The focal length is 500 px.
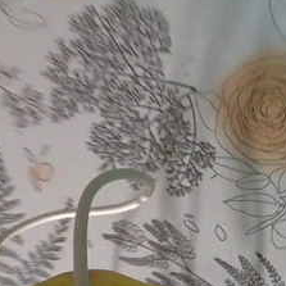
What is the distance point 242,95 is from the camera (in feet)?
0.60

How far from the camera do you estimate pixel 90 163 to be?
0.20 meters

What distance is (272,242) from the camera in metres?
0.17

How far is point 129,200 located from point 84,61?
0.06m

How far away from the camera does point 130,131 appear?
19.3cm

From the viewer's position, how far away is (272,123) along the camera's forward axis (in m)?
0.18

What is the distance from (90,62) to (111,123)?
1.08 inches

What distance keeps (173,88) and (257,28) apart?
3.7 centimetres

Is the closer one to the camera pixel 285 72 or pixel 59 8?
pixel 285 72

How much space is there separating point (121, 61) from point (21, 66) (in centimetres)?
4.5

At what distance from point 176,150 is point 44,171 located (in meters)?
0.05

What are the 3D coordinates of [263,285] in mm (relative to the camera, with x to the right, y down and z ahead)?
(39, 46, 174)

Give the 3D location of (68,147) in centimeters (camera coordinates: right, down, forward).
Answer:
(-3.0, 0.2, 19.9)

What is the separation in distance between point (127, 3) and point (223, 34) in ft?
0.14

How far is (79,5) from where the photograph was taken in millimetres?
207

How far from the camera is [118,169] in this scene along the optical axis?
0.19m

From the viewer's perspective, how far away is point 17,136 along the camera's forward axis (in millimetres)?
206

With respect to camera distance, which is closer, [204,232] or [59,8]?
[204,232]

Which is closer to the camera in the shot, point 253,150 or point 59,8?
point 253,150

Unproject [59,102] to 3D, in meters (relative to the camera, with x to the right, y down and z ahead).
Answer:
(-0.034, -0.017, 0.203)

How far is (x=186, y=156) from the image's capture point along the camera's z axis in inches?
7.34
